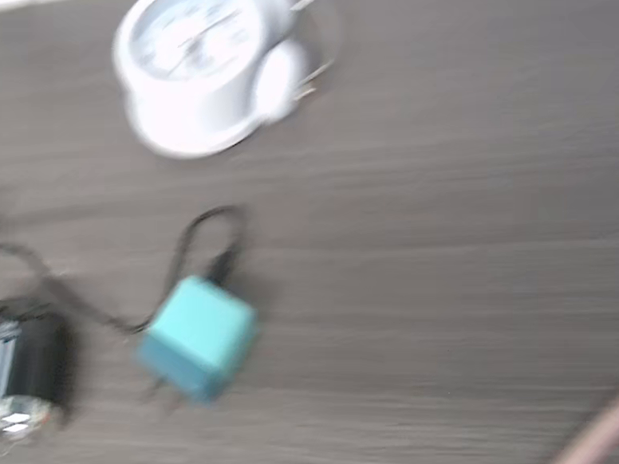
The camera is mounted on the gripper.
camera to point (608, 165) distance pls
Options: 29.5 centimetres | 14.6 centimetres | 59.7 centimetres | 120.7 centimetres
29.5 centimetres
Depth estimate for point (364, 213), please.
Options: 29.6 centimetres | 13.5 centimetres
29.6 centimetres
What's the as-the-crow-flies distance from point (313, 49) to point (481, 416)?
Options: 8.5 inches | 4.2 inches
8.5 inches
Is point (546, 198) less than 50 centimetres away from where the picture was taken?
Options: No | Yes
Yes
